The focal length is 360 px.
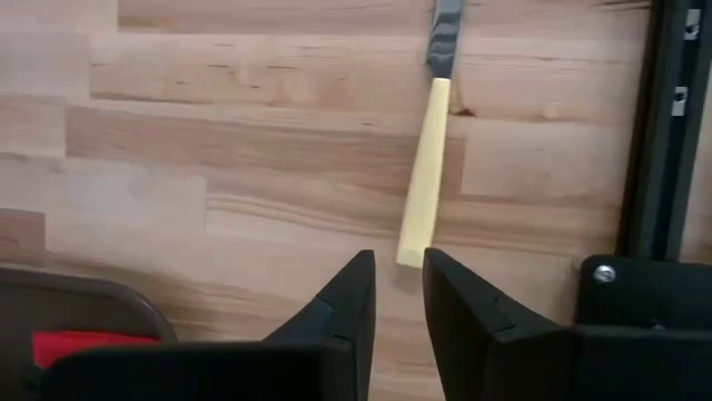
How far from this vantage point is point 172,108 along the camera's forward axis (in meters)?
0.25

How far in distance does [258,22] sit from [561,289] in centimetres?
25.1

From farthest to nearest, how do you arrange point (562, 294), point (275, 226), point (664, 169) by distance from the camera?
point (275, 226) → point (562, 294) → point (664, 169)

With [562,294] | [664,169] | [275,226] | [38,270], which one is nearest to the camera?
[664,169]

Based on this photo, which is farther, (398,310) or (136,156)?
(136,156)

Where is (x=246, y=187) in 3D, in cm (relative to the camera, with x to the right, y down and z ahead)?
(-7.8, -1.0, 24.5)

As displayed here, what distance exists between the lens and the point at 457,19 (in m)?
0.21

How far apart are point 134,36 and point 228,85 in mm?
81

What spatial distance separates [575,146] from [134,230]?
301 mm

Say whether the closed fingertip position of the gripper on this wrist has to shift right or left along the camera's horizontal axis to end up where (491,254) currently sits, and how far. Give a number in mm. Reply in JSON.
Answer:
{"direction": "right", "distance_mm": 68}

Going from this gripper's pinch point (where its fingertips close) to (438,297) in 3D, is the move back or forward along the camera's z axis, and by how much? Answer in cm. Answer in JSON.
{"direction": "back", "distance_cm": 2.4}

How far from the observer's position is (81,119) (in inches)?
10.47

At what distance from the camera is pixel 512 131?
21.1 cm

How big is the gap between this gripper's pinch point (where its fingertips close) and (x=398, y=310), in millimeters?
133

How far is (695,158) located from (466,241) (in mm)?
121

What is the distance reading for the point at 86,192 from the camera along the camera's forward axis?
27.0 cm

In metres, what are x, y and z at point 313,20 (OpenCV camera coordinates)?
(-0.031, -0.115, 0.228)

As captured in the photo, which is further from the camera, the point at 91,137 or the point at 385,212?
the point at 91,137

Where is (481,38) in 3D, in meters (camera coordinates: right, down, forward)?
(0.070, -0.096, 0.210)

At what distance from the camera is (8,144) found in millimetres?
280

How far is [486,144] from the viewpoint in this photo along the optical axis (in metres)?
0.21

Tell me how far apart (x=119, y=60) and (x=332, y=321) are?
283 mm

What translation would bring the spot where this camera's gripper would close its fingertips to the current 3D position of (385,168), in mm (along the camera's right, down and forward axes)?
(4, -40, 117)

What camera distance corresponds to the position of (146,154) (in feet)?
0.85

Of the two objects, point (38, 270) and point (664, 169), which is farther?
point (38, 270)

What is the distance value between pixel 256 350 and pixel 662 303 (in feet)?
0.72

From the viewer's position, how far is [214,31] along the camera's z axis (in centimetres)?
24.1
